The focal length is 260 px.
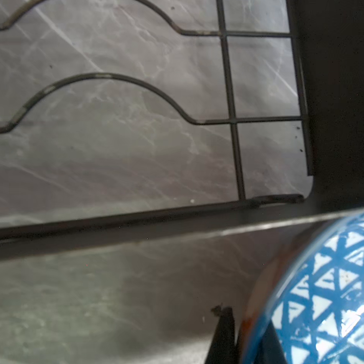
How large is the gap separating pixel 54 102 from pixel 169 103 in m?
0.05

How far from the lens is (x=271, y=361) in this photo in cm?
6.5

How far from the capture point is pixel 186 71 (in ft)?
0.43

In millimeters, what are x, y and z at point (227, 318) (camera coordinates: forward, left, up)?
(82, -15, -41)

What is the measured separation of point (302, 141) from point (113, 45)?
103 millimetres

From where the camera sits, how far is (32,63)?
13.0 centimetres

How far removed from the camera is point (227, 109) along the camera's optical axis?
5.09 inches

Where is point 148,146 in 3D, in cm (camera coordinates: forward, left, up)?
(12.8, 1.4, 1.6)

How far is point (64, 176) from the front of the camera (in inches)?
5.01

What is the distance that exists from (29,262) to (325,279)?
12.9 centimetres

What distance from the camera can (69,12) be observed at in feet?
0.43

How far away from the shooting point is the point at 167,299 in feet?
0.41

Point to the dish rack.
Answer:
[356, 109]

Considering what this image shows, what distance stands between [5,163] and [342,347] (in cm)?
17.0

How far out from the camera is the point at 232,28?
132 millimetres
